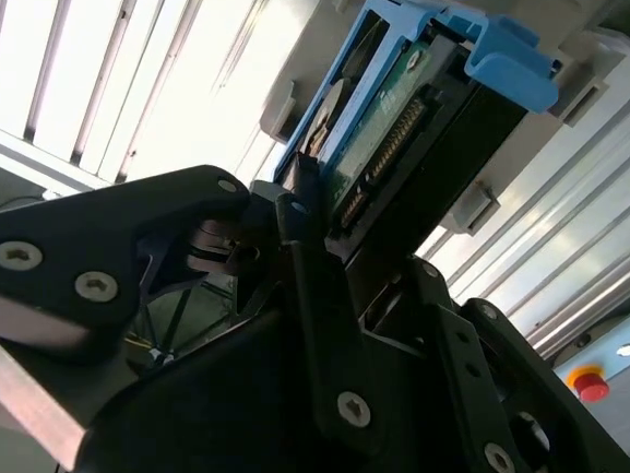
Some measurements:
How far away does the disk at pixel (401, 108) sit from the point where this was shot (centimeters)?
approx. 11.8 centimeters
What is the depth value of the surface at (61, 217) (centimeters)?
approx. 7.6 centimeters
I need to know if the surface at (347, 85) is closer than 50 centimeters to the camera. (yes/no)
yes
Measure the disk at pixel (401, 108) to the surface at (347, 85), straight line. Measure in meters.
approx. 0.072 meters
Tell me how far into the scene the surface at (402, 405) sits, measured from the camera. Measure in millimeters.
approx. 81 millimeters
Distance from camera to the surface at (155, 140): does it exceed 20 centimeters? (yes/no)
yes
